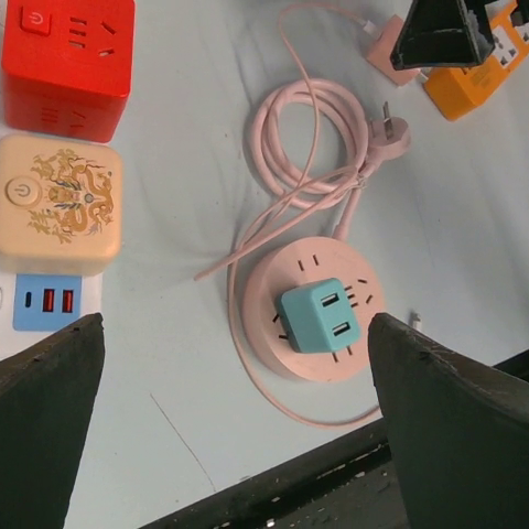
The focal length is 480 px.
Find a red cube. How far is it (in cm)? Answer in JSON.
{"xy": [67, 60], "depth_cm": 22.5}
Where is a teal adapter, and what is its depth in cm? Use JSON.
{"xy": [320, 314], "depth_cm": 27.0}
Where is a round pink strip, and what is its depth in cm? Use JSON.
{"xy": [266, 288], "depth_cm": 31.2}
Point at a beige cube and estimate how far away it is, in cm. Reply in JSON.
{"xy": [57, 204], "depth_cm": 21.2}
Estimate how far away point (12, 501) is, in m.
0.090
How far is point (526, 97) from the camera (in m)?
0.491
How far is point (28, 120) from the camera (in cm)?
25.6
